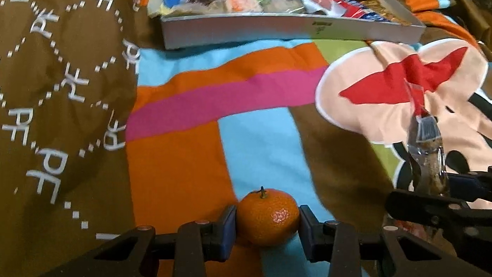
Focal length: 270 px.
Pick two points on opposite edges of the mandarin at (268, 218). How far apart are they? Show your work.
Actual span: about 3.2 cm
Edge pixels: (268, 188), (268, 247)
Apparent span = 247 - 188 = 59 px
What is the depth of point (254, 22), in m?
0.245
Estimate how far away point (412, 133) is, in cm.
15.1
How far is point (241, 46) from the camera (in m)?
0.271
